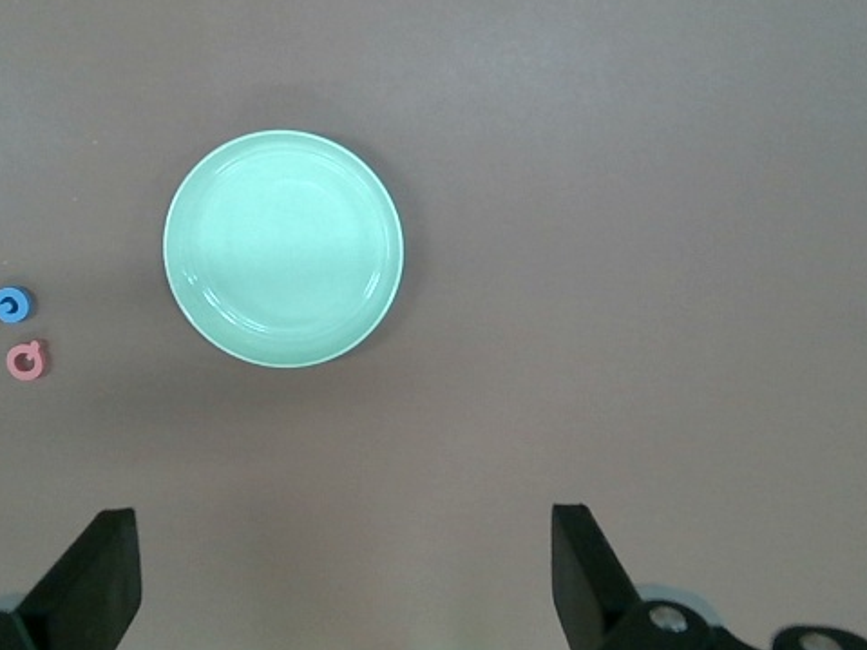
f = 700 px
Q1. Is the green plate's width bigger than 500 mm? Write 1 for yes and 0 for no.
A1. 0

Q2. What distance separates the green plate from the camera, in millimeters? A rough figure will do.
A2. 599 mm.

